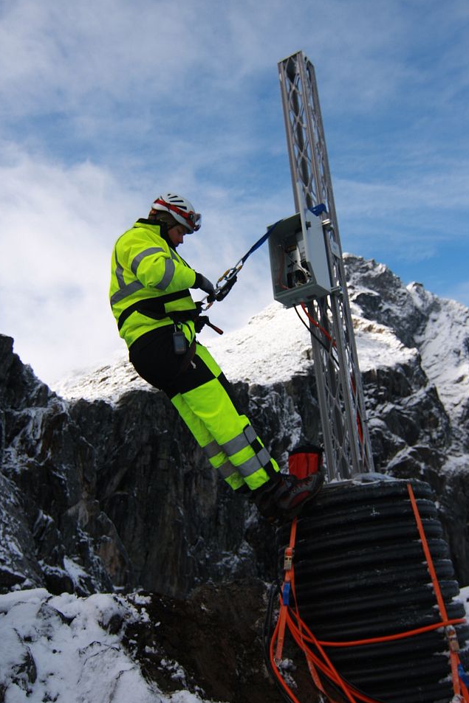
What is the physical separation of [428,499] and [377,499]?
43 centimetres

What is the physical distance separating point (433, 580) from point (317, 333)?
3024 millimetres

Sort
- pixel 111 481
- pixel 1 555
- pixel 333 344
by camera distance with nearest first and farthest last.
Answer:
pixel 333 344, pixel 1 555, pixel 111 481

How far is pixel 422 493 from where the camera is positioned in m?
4.21

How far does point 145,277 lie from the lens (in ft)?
13.8

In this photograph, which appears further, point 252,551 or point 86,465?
point 252,551

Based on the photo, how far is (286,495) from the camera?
410 centimetres

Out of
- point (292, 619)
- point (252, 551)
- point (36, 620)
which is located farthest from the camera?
point (252, 551)

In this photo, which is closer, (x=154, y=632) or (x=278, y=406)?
(x=154, y=632)

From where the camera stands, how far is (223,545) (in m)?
39.1

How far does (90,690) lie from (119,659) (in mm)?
193

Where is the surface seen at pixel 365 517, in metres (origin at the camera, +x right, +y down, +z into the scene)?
(0.80, 1.02, 3.98)

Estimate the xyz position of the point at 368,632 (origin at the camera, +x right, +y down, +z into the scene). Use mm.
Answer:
(767, 1612, 3725)

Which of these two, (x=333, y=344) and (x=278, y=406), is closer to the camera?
(x=333, y=344)

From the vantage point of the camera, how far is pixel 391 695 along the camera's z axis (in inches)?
141

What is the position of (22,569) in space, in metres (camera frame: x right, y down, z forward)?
(-3.27, 3.37, 10.09)

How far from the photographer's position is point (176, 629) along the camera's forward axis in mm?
3556

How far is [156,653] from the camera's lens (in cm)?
324

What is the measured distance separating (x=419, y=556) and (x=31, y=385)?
23352 millimetres

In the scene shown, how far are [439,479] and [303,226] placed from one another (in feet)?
197

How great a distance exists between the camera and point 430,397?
70.1m

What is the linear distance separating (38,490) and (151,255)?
20.8m

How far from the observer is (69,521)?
24787 millimetres
